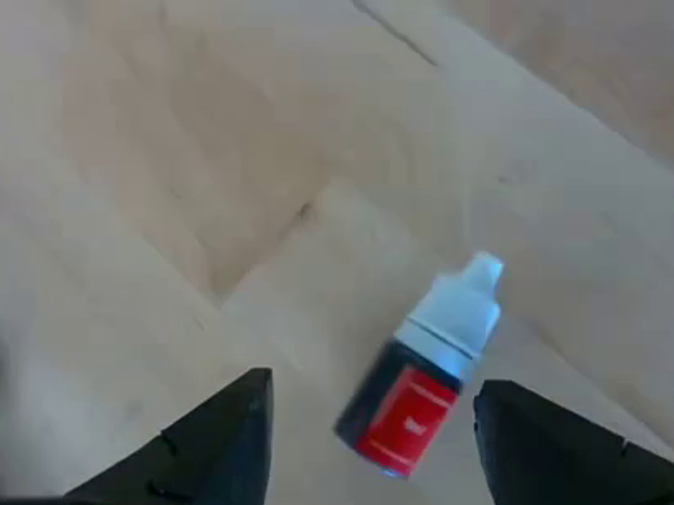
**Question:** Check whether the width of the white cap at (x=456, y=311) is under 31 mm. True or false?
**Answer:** true

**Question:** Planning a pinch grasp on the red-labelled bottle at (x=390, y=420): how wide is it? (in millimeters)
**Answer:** 17 mm

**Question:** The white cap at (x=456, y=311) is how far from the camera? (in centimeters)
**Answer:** 10.7 cm

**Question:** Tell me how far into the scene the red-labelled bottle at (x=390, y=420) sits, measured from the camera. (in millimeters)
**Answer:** 104 mm

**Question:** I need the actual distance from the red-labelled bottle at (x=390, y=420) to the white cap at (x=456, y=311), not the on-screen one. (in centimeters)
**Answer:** 2.5 cm

